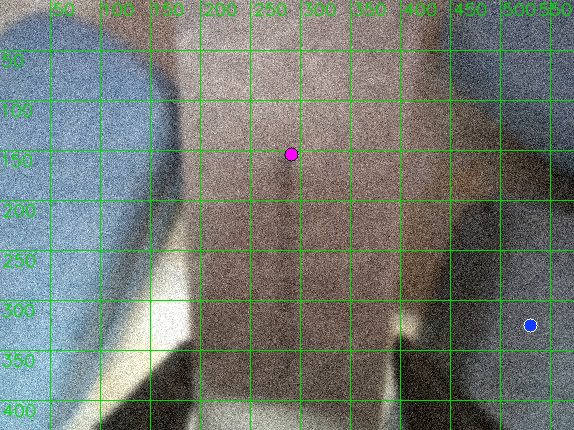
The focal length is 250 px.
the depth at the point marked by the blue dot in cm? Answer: 8.4
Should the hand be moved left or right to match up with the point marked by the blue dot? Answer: right
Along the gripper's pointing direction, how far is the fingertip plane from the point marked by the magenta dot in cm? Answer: 0.8
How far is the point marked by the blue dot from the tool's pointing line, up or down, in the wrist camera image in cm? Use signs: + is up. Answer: +2.0
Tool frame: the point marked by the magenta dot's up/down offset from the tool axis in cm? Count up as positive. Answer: +7.2
